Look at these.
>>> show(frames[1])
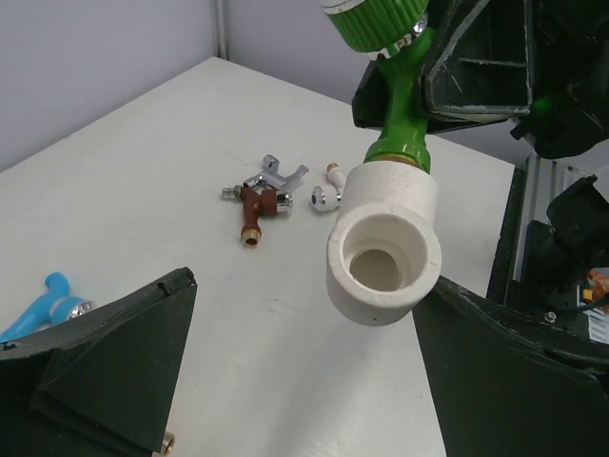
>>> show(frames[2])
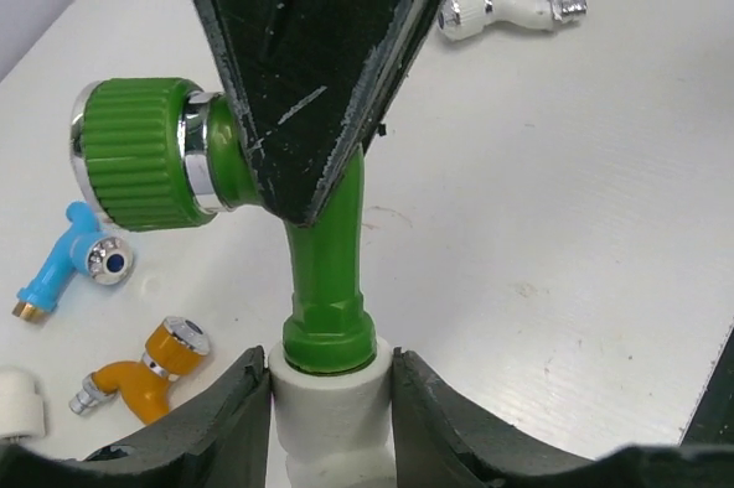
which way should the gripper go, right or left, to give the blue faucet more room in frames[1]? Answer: Right
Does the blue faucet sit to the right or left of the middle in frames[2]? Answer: Left
